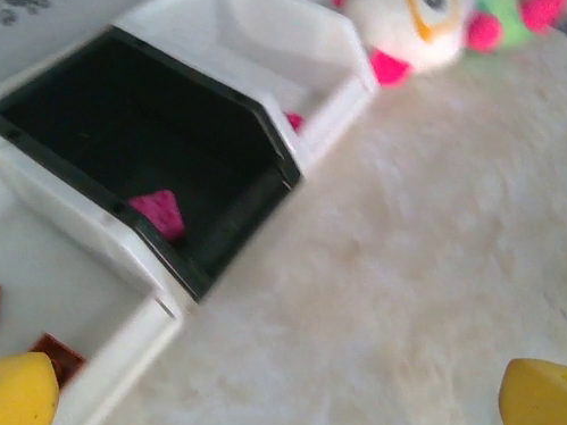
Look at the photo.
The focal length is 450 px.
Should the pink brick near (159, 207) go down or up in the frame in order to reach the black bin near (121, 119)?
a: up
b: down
a
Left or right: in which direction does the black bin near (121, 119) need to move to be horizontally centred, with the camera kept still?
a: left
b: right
b
